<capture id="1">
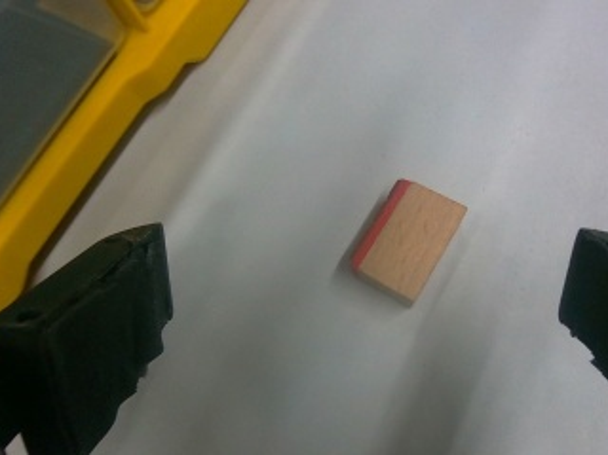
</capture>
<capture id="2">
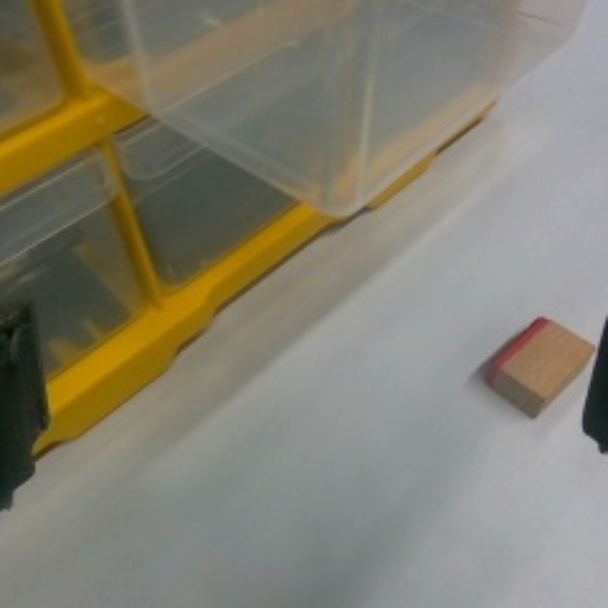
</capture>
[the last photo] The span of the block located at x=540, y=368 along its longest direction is 4 centimetres.
